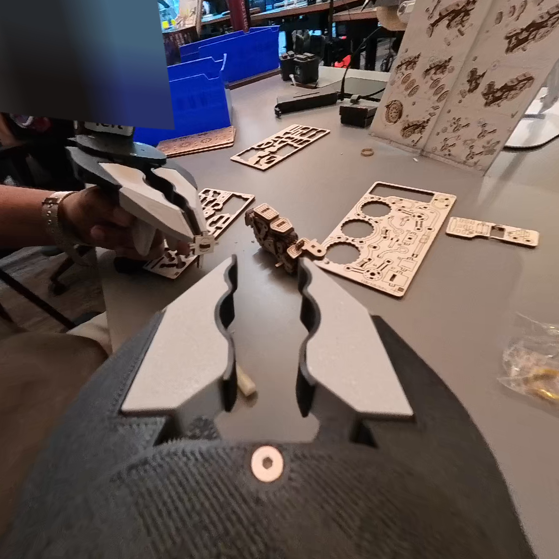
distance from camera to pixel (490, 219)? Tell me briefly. About 27.1cm from the camera.
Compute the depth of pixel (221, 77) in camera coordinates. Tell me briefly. Somewhere near 49.4cm.
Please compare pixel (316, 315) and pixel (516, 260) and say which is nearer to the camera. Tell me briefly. That's pixel (316, 315).
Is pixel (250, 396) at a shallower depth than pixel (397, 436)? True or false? False
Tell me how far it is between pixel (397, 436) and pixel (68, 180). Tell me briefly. Just about 139.8cm.
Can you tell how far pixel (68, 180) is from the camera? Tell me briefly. Roughly 104.2cm.
